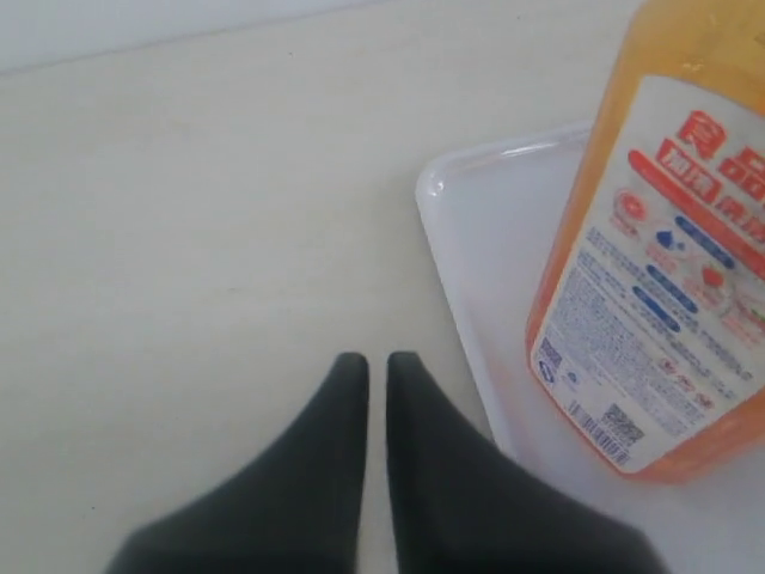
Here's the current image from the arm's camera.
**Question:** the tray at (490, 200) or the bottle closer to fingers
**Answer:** The bottle is nearest.

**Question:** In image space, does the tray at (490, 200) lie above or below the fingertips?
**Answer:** In the photo, the tray at (490, 200) is above the fingertips.

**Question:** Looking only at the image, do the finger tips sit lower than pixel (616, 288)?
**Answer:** Yes.

